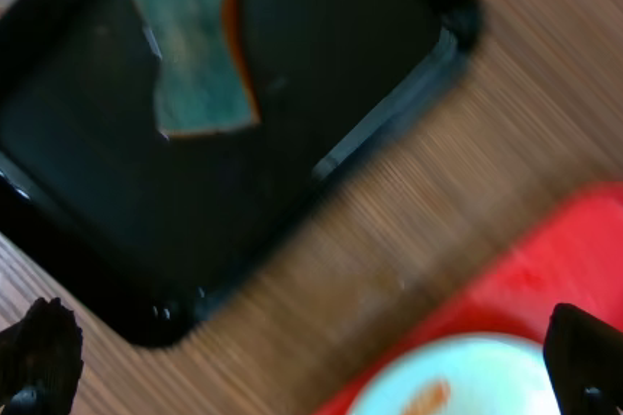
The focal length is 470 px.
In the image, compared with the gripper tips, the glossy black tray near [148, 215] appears higher.
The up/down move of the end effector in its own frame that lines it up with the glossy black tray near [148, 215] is 8 cm down.
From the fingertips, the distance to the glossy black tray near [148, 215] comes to 22 cm.
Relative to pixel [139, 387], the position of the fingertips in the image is higher.
